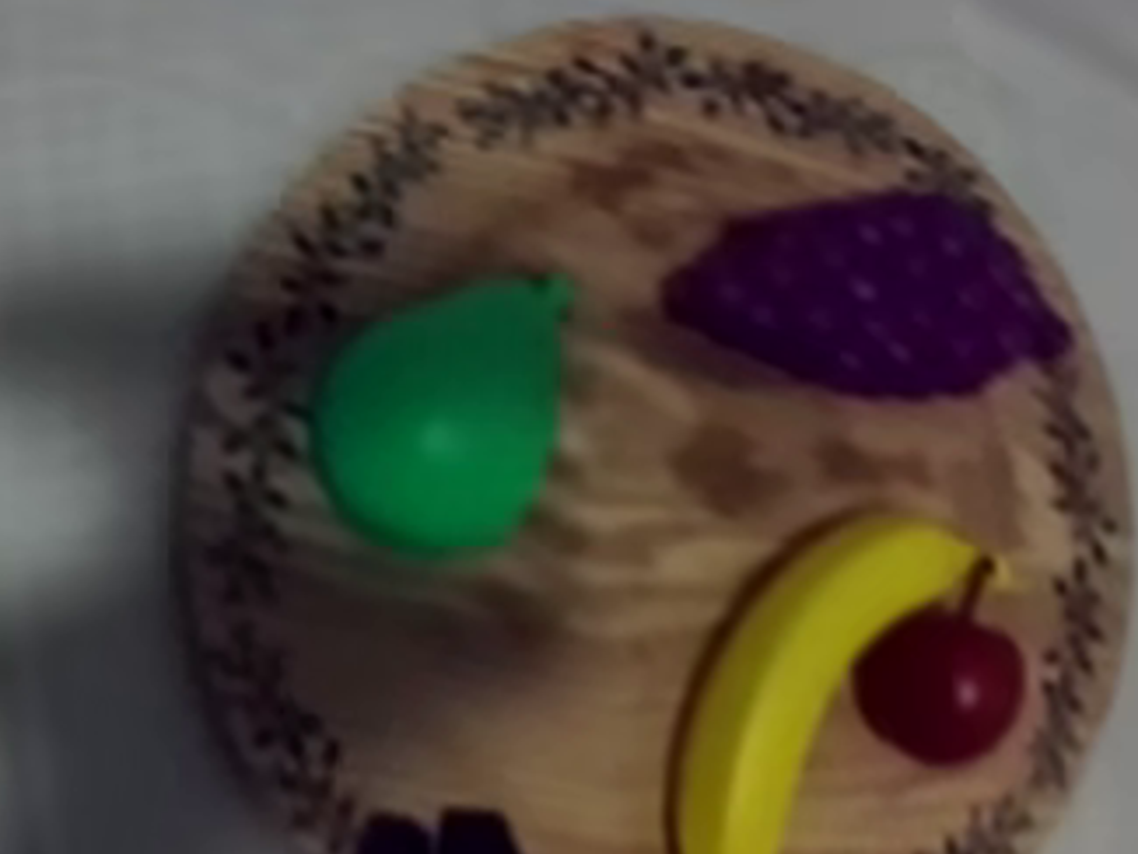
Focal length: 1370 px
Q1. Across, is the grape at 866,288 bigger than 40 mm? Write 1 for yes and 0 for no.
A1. 1

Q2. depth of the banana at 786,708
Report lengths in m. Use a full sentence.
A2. The banana at 786,708 is at a depth of 0.365 m.

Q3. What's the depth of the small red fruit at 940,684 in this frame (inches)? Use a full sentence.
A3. In this image, the depth of the small red fruit at 940,684 is roughly 14.7 in.

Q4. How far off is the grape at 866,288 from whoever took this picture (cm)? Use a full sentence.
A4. The range from the camera to the grape at 866,288 is 36.6 cm.

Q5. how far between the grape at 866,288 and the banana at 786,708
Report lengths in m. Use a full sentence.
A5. Measured in 3D, the distance from the grape at 866,288 to the banana at 786,708 is 0.119 m.

